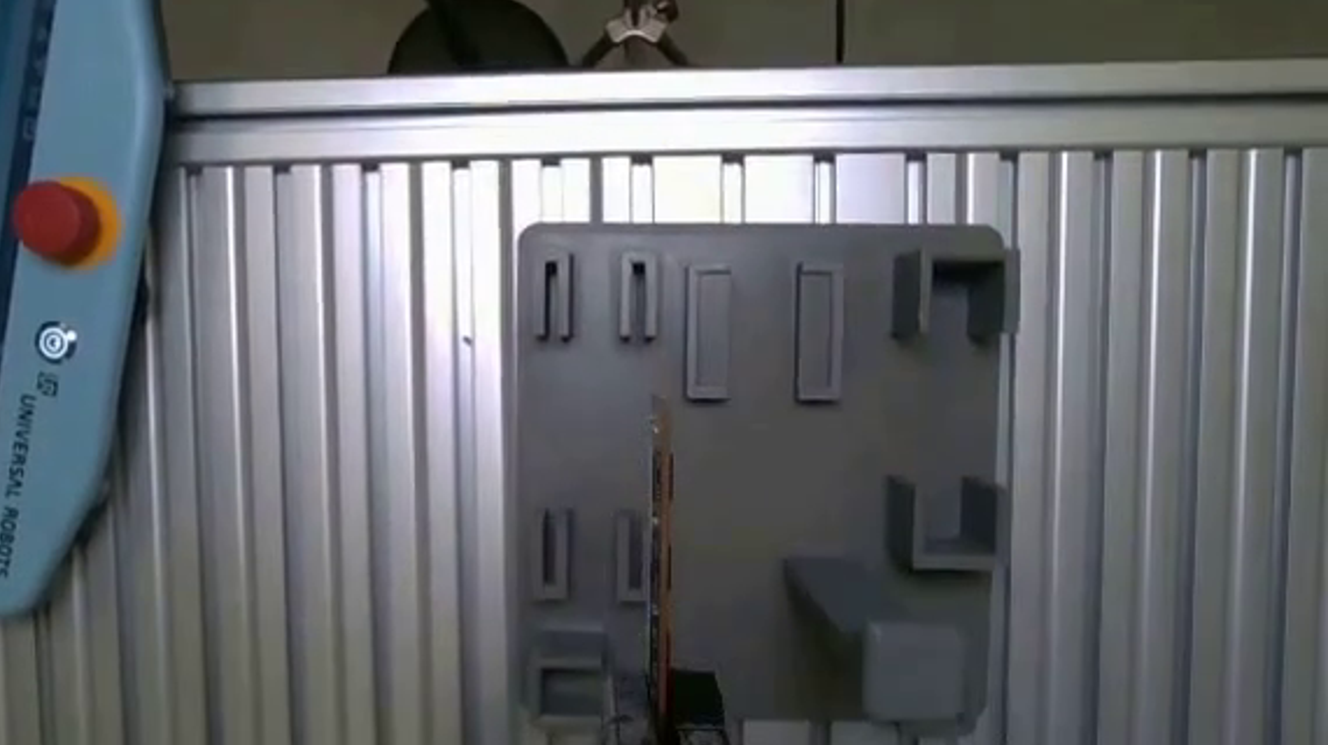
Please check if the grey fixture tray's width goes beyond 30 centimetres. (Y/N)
N
